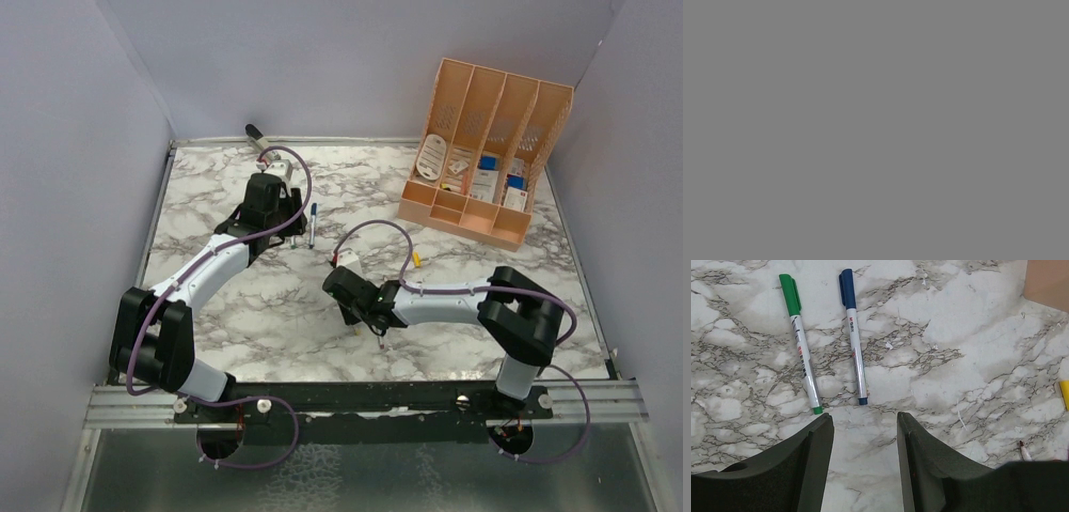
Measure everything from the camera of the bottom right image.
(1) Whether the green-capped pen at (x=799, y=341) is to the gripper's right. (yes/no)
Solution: No.
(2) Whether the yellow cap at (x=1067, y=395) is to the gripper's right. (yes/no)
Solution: Yes.
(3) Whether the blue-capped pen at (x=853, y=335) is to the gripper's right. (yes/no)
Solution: No.
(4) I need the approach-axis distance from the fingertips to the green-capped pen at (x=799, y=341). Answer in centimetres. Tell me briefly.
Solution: About 11.5 centimeters.
